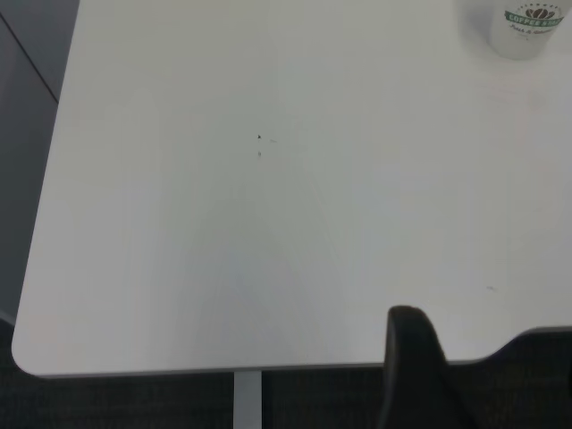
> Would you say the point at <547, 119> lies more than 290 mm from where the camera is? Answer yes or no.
yes
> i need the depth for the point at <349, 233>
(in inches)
The depth is 20.4 in.
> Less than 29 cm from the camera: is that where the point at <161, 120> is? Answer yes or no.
no
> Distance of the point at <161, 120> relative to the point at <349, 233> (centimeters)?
Looks like 24.0 cm.
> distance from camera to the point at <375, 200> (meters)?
The camera is 0.532 m from the point at <375, 200>.
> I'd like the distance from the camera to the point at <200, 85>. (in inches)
It's about 23.9 in away.
